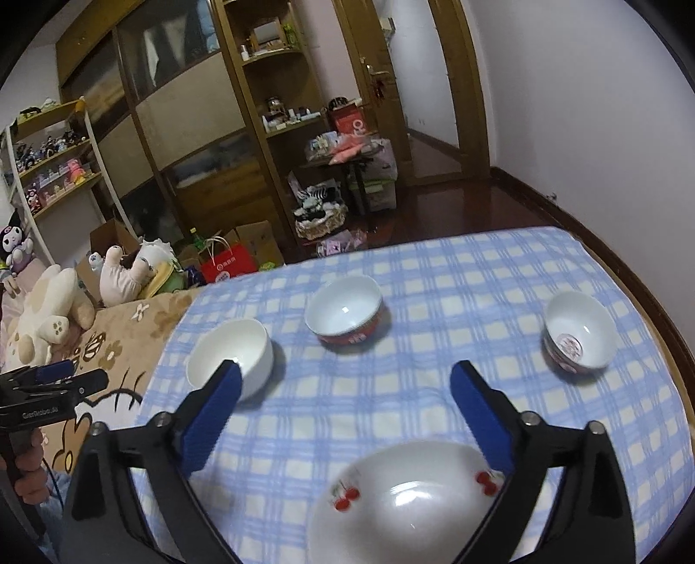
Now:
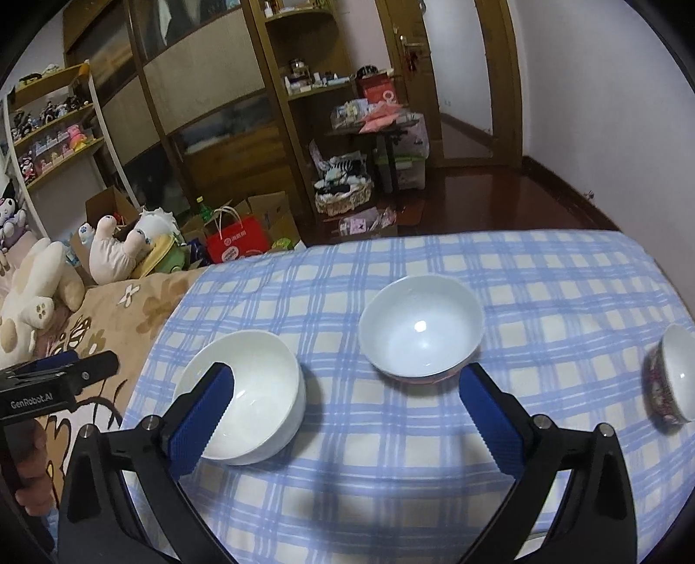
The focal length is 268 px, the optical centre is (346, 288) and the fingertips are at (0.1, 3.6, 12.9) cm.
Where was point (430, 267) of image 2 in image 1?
[364, 273]
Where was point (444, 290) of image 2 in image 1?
[369, 285]
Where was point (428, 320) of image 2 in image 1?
[356, 306]
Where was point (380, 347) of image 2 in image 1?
[322, 324]
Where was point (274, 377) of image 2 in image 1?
[254, 350]
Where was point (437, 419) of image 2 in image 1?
[357, 367]
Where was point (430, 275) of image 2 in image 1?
[361, 277]
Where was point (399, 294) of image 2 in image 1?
[338, 289]
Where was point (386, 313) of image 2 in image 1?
[329, 302]
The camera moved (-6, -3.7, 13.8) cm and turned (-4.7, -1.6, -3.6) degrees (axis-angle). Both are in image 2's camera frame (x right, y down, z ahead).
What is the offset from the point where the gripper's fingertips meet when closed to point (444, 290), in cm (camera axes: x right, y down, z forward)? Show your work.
Match in image 1: (369, 285)
Lens distortion: too large to triangulate
Depth: about 24.6 cm
Right of the camera: about 9.4 cm
Down from the camera: about 0.2 cm
Offset = (right, down, depth) - fingertips = (9.4, 0.2, 24.6) - (0.1, 3.6, 12.9) = (9.3, -3.4, 11.7) cm
Between the fingers? no
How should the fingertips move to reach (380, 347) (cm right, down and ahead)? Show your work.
Match in image 1: (322, 324)
Lens distortion: small
Corrected for the turn = (322, 324) rotated by (4.7, 1.6, 3.6) degrees = (328, 300)
Disparity in x = 328 - 380 = -52 px
Pixels from centre = 328 - 346 = -18 px
Depth = (focal length * move right - pixels from centre * move ahead) / disparity = (268 * (-6) - (-18) * 13.8) / (-52) = (-1608 - (-248.4)) / (-52) = -1359.6 / (-52) = 26.1 cm
Right of the camera: about 3.4 cm
Down from the camera: about 6.0 cm
Offset = (right, down, depth) - fingertips = (3.4, 6.0, 26.1) - (0.1, 3.6, 12.9) = (3.3, 2.4, 13.2) cm
Between the fingers? no
